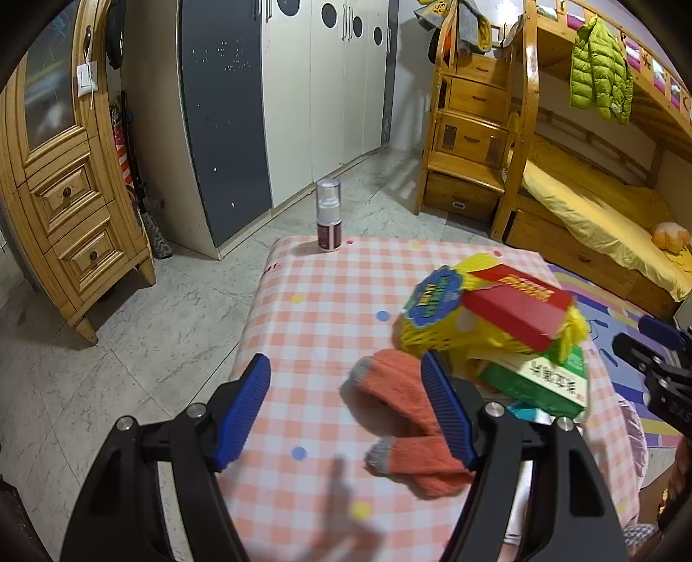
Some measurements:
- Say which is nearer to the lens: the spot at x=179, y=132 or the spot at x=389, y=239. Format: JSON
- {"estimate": "spot at x=389, y=239"}
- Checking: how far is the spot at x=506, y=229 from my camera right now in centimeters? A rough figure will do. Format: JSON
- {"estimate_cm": 117}
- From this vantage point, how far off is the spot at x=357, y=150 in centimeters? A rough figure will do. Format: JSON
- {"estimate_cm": 184}
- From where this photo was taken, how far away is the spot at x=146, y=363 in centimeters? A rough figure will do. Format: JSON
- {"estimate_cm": 67}
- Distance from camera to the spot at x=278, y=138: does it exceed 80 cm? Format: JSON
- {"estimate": true}
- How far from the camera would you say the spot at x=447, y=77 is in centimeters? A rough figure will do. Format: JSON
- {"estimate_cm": 127}
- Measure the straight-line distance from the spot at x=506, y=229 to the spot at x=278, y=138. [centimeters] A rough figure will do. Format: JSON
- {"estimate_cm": 121}
